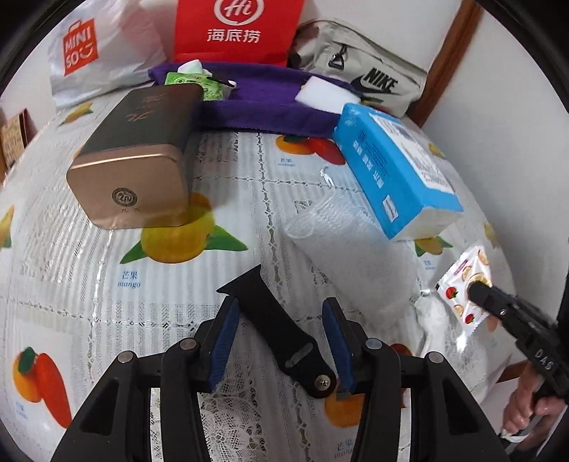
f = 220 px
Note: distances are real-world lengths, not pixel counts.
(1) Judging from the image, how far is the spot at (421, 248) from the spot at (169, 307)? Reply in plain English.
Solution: The segment joining the spot at (421, 248) and the spot at (169, 307) has a length of 0.225 m.
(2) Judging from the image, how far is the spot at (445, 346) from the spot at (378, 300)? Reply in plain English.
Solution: The segment joining the spot at (445, 346) and the spot at (378, 300) has a length of 0.094 m.
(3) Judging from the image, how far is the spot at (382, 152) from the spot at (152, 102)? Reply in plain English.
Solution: The segment joining the spot at (382, 152) and the spot at (152, 102) has a length of 0.197 m.
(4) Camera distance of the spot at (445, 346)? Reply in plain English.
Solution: The distance between the lens and the spot at (445, 346) is 0.143 m.
